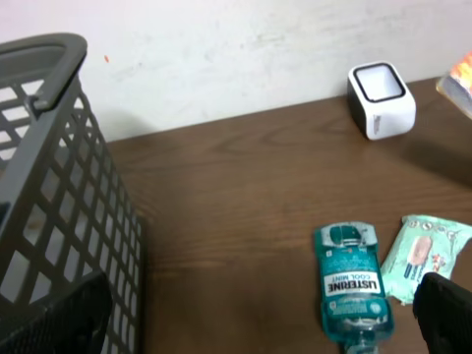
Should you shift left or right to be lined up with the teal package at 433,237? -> right
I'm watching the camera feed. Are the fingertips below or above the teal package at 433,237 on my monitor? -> below
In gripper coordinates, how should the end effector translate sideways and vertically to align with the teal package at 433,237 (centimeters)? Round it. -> right: 20cm / down: 16cm
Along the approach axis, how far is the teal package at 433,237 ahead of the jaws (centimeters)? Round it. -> 23cm
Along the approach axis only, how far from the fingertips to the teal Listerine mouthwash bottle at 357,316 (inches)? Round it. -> 6in
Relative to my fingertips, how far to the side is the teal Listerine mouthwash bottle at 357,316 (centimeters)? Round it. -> right: 10cm
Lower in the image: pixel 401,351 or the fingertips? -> pixel 401,351
